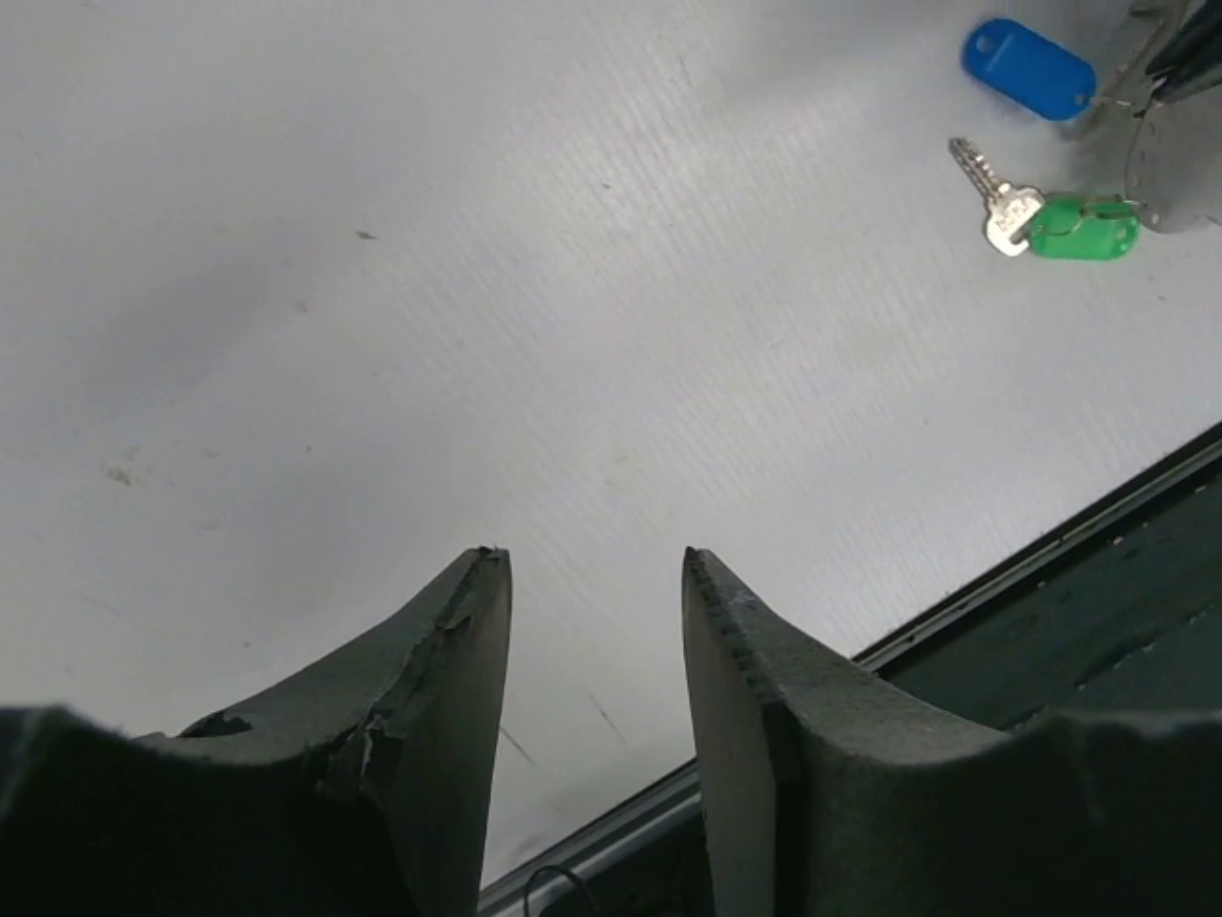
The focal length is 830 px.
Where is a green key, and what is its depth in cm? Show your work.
Position in the image: (1083, 230)
Edge pixels: (1028, 226), (1138, 231)
Size in pixels = √((1138 − 1028)² + (231 − 226)²) = 110 px
Physical size ≈ 4.2 cm
Depth = focal length × physical size ÷ size in pixels = 830 × 4.2 ÷ 110 = 31.7 cm
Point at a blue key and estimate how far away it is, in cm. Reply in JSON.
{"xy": [1016, 62], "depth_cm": 29.2}
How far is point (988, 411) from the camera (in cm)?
35.0
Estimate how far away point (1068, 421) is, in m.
0.356
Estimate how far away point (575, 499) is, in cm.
34.5
